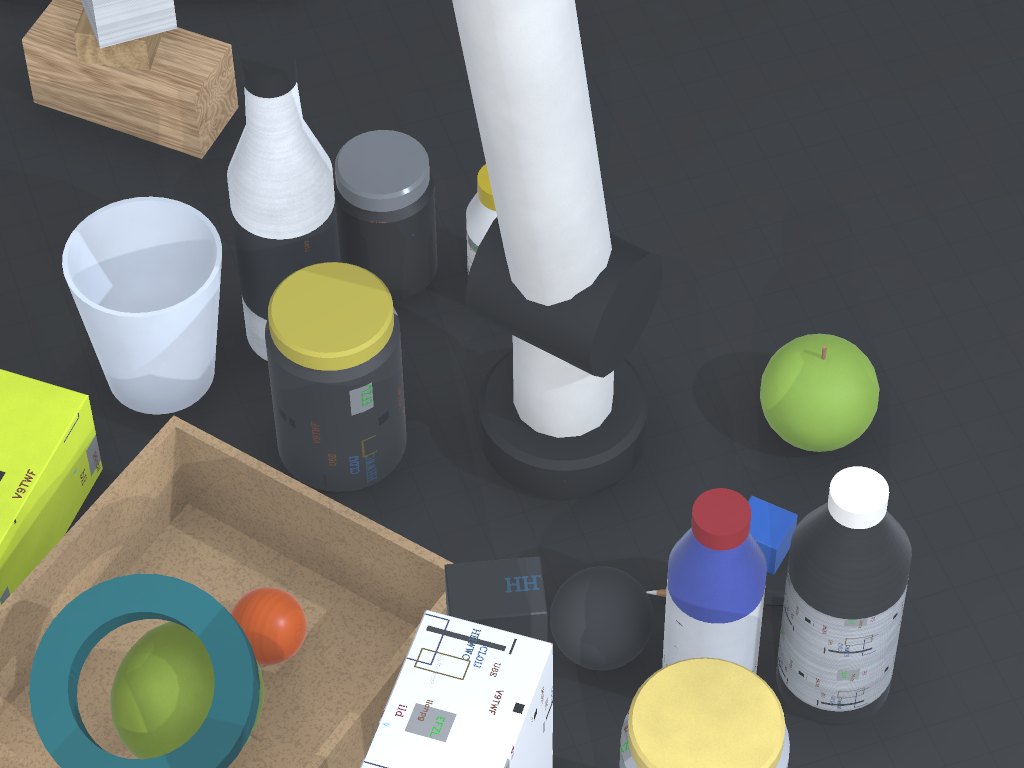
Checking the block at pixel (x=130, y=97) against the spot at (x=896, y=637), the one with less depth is the spot at (x=896, y=637).
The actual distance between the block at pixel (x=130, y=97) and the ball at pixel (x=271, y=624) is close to 0.4 m.
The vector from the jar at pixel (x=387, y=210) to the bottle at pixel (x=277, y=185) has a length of 0.1 m.
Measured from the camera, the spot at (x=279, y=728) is 1.6 m away.
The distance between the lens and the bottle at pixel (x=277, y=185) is 1.6 m.
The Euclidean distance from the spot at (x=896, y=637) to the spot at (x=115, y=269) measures 0.5 m.
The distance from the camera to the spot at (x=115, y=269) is 1.7 m.
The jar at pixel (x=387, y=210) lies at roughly 1.7 m from the camera.
